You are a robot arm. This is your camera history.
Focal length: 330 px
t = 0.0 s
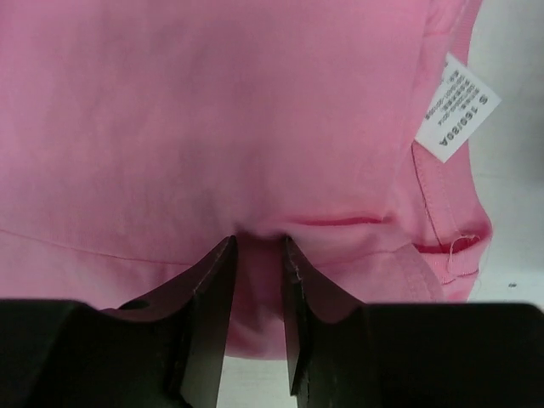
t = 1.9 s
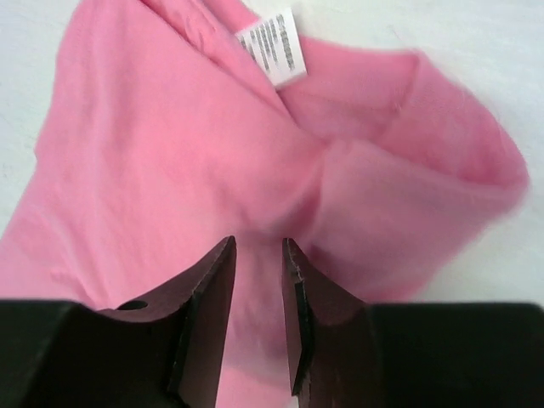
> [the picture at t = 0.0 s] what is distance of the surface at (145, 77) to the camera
It's about 0.123 meters away.
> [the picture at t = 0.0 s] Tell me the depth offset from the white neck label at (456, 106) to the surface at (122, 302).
Approximately 0.021 meters.
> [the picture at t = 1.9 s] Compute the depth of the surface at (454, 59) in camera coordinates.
Roughly 0.132 meters.
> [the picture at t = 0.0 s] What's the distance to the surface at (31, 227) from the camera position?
I'd say 0.139 meters.
